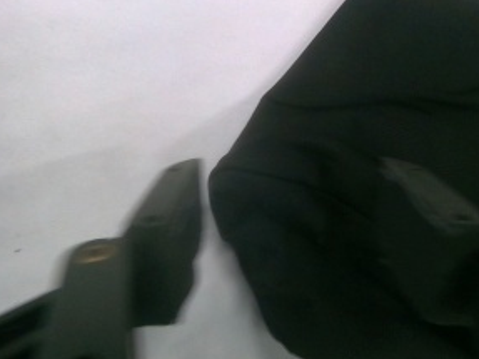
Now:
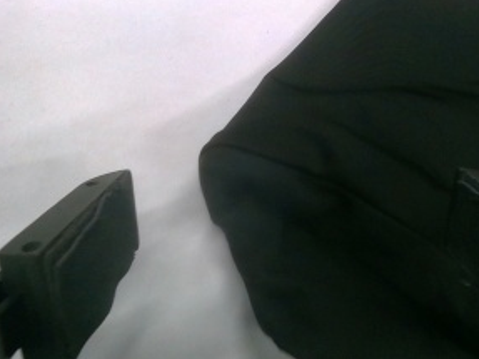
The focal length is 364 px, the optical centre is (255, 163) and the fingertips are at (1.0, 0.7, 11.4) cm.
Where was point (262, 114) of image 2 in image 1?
[263, 132]
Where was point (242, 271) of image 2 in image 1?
[252, 282]
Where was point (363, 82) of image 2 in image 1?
[356, 95]
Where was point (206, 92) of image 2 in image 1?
[209, 113]
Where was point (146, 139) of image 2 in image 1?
[155, 163]
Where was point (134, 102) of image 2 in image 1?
[142, 126]
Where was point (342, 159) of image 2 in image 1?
[340, 171]
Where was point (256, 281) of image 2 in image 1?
[264, 290]
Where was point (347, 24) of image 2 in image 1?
[341, 37]
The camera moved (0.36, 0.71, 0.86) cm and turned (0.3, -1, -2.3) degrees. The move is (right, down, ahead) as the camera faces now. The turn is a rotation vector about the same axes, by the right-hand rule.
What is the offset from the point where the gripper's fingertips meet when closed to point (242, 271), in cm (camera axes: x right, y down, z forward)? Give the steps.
In image 1: (252, 282)
Lens distortion: small
Corrected for the turn = (252, 282) rotated by (-0.3, 1, 2.3) degrees = (254, 284)
Disparity in y = 284 - 271 = 13 px
Pixels from centre = 284 - 163 = 121 px
Depth = (focal length * move down - pixels from centre * move ahead) / disparity = (364 * 0.71 - 121 * 0.86) / 13 = (258.44 - 104.06) / 13 = 154.38 / 13 = 11.9 cm
Right of the camera = (x - centre x) * depth / focal length = (242 - 255) * 11.9 / 364 = -0.4 cm
Down from the camera = (y - centre y) * depth / focal length = (271 - 163) * 11.9 / 364 = 3.5 cm
Offset = (right, down, depth) - fingertips = (-0.4, 3.5, 11.9) - (1.0, 0.7, 11.4) = (-1.4, 2.8, 0.5) cm
Between the fingers? no
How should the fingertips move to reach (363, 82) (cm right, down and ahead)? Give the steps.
In image 1: (356, 95)
Lens distortion: small
Corrected for the turn = (356, 95) rotated by (-0.3, 1, 2.3) degrees = (365, 101)
Disparity in y = 101 - 82 = 19 px
Pixels from centre = 101 - 163 = -62 px
Depth = (focal length * move down - pixels from centre * move ahead) / disparity = (364 * 0.71 - (-62) * 0.86) / 19 = (258.44 - (-53.32)) / 19 = 311.76 / 19 = 16.4 cm
Right of the camera = (x - centre x) * depth / focal length = (363 - 255) * 16.4 / 364 = 4.9 cm
Down from the camera = (y - centre y) * depth / focal length = (82 - 163) * 16.4 / 364 = -3.6 cm
Offset = (right, down, depth) - fingertips = (4.9, -3.6, 16.4) - (1.0, 0.7, 11.4) = (3.9, -4.3, 5.0) cm
Between the fingers? no
